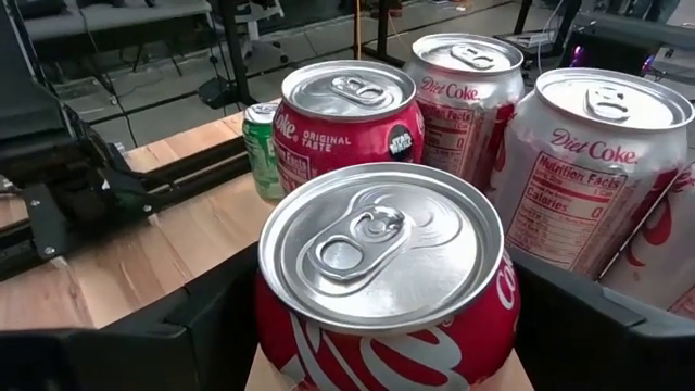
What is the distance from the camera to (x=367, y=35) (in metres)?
3.448

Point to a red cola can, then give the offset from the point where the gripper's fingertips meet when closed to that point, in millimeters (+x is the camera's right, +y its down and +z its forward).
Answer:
[386,272], offset (-4, -3, -36)

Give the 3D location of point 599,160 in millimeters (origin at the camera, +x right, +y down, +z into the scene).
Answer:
(87, -12, 124)

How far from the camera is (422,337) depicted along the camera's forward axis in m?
0.067

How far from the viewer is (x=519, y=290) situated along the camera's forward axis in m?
0.084

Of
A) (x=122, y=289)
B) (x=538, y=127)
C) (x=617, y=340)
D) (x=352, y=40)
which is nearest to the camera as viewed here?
(x=617, y=340)

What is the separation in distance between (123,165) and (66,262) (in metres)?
0.156

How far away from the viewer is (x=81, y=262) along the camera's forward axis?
407 mm

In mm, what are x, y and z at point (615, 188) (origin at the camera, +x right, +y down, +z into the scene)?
(94, -2, 126)

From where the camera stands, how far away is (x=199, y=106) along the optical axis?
7.930ft

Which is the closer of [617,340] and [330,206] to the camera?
[617,340]

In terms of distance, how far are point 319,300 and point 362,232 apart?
0.73 inches

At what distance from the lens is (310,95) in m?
0.137

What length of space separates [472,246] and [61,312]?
446mm

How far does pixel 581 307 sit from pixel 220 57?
3389mm

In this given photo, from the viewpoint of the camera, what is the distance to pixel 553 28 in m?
3.060

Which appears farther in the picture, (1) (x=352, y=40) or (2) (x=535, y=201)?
(1) (x=352, y=40)

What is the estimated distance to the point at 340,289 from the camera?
0.231ft
